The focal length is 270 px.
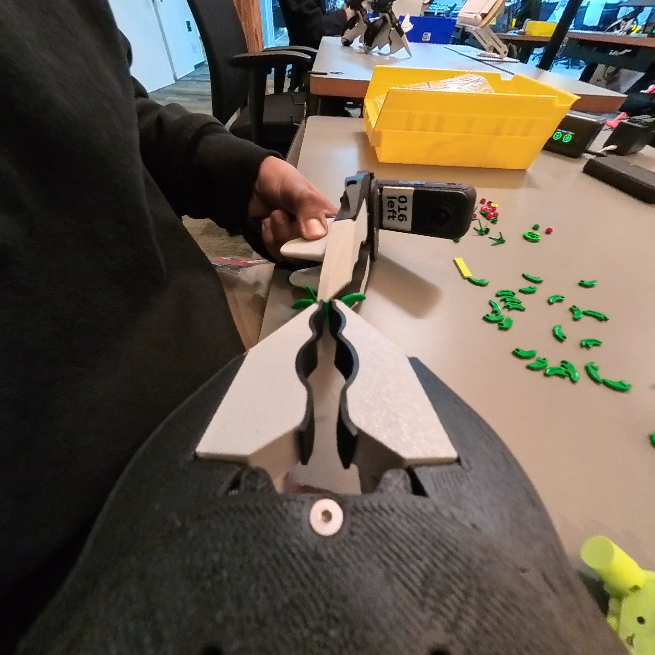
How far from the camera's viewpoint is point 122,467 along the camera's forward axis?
142 millimetres

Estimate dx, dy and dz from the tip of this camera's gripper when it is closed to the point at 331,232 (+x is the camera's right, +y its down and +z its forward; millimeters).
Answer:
(2, -48, 26)

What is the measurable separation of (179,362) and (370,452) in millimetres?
152

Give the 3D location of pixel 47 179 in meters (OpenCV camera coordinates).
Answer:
(-0.134, -0.071, 0.132)

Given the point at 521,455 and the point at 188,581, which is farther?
the point at 521,455

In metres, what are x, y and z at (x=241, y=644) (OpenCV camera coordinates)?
(-0.012, 0.043, 0.037)

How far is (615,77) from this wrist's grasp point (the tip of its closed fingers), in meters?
3.85

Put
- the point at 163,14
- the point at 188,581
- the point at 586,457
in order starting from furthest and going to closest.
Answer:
the point at 163,14, the point at 586,457, the point at 188,581

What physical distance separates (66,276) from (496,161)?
1.964ft

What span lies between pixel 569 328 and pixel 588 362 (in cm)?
3.6

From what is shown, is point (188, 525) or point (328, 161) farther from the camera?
point (328, 161)

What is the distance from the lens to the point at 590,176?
481 millimetres

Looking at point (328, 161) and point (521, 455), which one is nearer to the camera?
point (521, 455)

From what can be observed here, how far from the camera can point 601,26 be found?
344.3cm

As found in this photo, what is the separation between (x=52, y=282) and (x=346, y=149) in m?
0.53

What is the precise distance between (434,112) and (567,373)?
0.41 m

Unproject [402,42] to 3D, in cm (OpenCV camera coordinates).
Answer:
(26.1, -99.1, 95.4)

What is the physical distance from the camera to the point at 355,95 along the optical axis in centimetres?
64.7

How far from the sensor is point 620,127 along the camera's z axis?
54.2 cm

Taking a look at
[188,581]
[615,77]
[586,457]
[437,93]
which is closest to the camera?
[188,581]

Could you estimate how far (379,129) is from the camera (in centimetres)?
43.6

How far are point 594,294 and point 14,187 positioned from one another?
1.428 feet

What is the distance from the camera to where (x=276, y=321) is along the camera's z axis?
23.5 cm

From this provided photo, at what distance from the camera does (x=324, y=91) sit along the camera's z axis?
0.65 meters

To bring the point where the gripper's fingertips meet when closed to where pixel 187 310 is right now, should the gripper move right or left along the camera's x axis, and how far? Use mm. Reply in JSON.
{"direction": "left", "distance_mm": 103}

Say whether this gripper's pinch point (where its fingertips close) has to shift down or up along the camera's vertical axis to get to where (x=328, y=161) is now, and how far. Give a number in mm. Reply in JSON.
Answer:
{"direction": "up", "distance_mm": 272}

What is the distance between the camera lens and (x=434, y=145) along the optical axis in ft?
1.49
